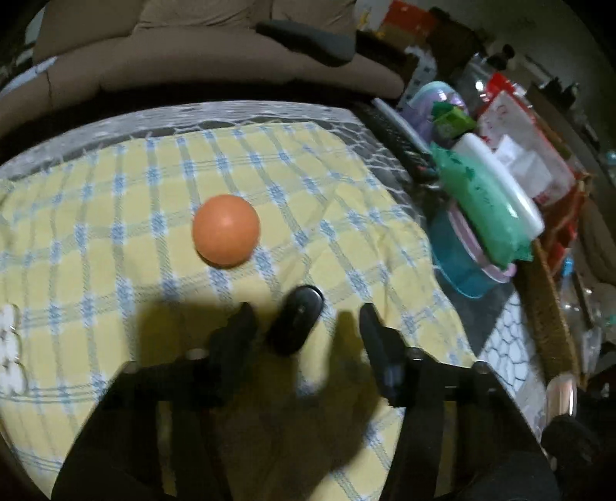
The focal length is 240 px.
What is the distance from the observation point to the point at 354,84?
0.755 m

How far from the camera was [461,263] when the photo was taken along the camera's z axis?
182 millimetres

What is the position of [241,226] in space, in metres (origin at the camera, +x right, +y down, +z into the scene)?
(-0.032, -0.011, 0.114)

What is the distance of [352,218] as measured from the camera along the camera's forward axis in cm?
18.2

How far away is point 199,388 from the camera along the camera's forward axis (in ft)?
0.199

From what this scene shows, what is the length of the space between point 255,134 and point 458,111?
314mm

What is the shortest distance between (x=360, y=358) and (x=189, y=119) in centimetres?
25.5

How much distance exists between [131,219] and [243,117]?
0.166 m

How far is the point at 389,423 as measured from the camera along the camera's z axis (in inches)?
4.18

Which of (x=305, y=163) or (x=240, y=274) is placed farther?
(x=305, y=163)

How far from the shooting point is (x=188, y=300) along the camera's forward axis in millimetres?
111

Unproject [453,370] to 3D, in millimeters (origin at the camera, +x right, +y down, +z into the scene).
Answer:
(50, 41, 62)

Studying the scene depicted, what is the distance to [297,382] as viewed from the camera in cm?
10.7

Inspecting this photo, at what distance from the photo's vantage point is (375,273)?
159mm

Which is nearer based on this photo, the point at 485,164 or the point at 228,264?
the point at 228,264

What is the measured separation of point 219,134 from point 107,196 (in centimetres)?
11.5

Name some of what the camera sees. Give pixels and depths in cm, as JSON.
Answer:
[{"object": "orange ball", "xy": [226, 230], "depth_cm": 11.1}, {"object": "yellow checked cloth", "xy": [116, 239], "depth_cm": 11.1}]
